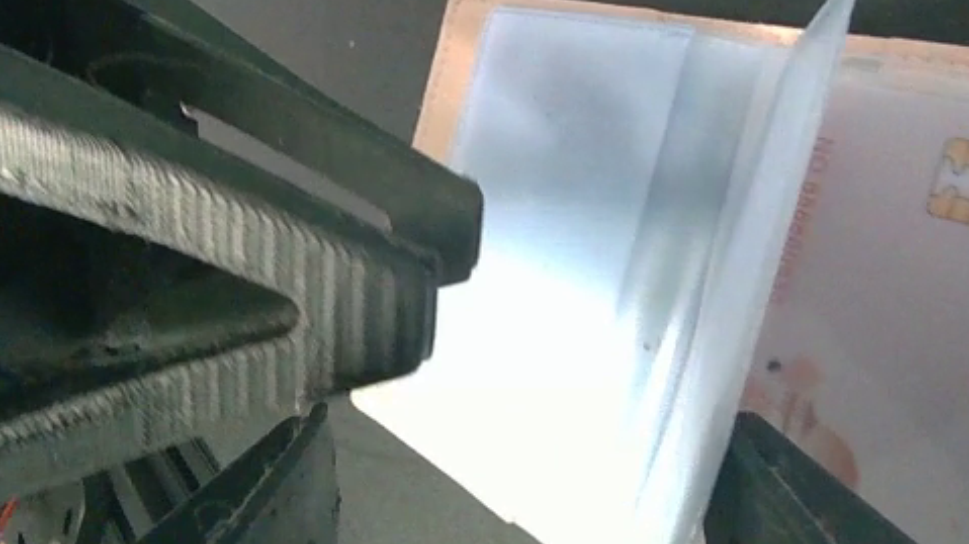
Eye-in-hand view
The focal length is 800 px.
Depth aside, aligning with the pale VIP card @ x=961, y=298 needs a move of 59 mm to the right and 12 mm up.
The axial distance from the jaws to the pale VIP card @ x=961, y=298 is 17 mm.
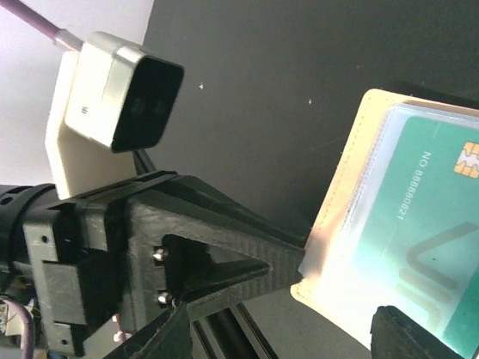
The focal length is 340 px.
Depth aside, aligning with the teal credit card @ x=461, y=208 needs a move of 59 mm to the right and 23 mm up.
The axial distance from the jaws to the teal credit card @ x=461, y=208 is 28 mm.
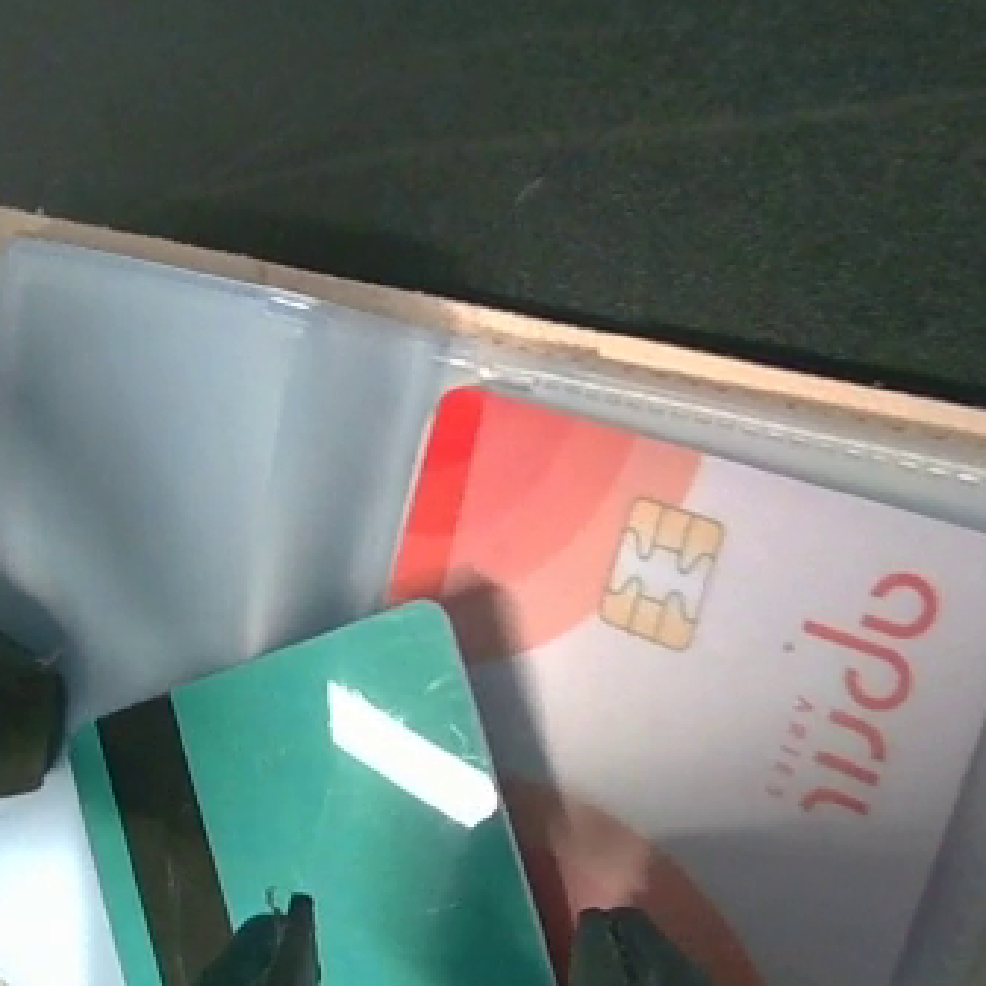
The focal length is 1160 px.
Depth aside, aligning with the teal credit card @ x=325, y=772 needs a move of 12 mm to the left and 5 mm up.
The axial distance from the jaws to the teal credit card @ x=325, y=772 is 20 mm.
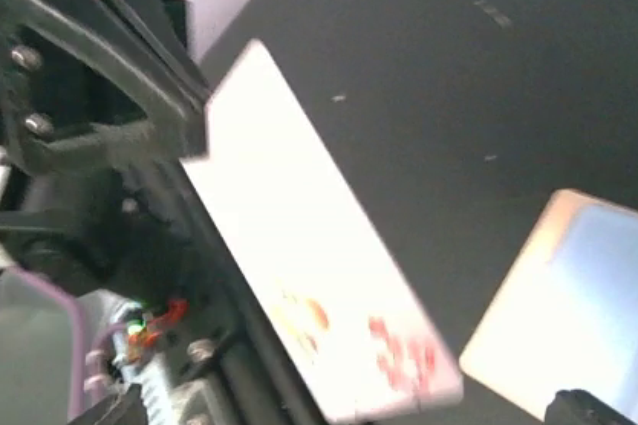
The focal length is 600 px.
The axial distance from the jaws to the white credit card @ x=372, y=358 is 35 mm.
